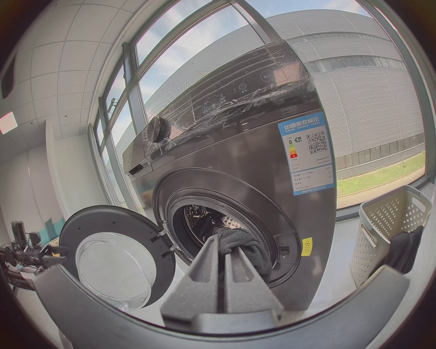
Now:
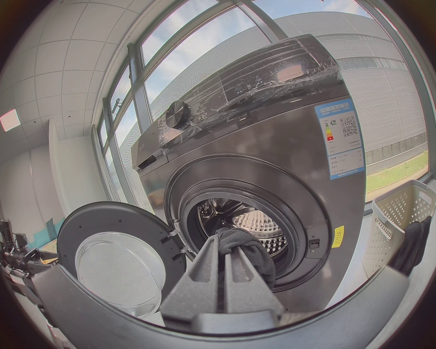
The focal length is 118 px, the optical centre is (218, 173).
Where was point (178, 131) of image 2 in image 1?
[158, 145]
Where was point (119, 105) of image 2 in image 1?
[114, 105]
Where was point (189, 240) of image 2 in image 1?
[176, 239]
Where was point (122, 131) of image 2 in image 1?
[117, 130]
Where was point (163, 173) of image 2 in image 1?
[150, 180]
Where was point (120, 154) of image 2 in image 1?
[116, 153]
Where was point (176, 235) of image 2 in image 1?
[165, 234]
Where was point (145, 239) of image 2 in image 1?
[137, 238]
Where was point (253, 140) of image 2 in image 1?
[219, 156]
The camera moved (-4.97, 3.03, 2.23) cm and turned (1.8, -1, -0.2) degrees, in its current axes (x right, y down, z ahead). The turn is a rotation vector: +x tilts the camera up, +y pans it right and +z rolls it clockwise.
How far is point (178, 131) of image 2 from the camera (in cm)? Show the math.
Same point in image 1: (158, 145)
Lens distortion: too large to triangulate
Estimated depth ≈ 23.3 cm
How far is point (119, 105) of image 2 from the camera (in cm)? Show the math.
Same point in image 1: (114, 105)
Lens distortion: too large to triangulate
Estimated depth ≈ 158.9 cm
